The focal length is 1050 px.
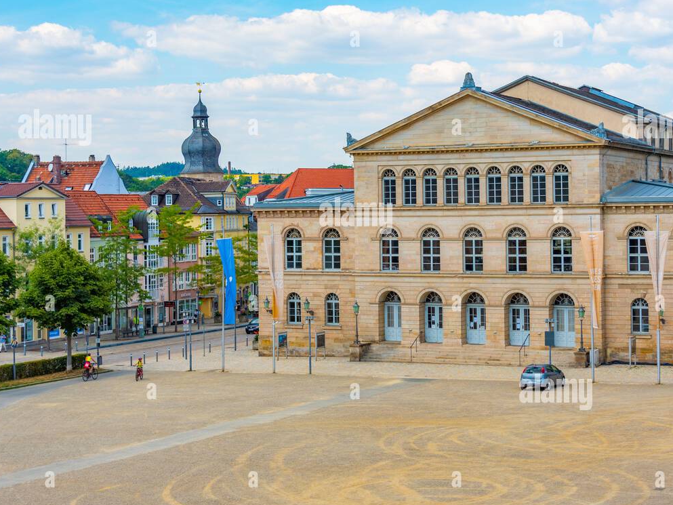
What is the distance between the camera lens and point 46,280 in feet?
210

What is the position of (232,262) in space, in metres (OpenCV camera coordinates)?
(-6.71, 0.65, 67.33)

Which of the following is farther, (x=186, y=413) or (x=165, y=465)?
(x=186, y=413)

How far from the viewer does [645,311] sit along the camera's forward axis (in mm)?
61783

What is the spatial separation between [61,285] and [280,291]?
1347cm

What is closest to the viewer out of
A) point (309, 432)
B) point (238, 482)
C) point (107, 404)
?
point (238, 482)

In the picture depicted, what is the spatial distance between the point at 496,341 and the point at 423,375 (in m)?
6.56

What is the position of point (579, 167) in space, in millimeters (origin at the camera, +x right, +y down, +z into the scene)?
(14660, -5145, 62682)

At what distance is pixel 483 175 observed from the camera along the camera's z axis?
65.4m

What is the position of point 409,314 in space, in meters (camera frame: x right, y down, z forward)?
(4.69, 3.99, 67.57)

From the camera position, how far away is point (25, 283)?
75187 millimetres

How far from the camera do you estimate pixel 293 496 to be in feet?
99.7

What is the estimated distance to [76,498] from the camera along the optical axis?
30.9m

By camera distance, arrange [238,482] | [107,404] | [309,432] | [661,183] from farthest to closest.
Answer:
[661,183]
[107,404]
[309,432]
[238,482]

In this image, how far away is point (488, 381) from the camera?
2266 inches

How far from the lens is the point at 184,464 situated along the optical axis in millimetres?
35452

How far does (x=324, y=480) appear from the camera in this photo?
107 ft

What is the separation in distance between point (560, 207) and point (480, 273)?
6.56 meters

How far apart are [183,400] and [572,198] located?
26.7 metres

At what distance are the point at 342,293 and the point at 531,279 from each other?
43.3ft

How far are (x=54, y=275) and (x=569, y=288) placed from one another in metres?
31.5

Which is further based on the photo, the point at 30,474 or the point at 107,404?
the point at 107,404

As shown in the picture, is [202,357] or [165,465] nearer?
[165,465]
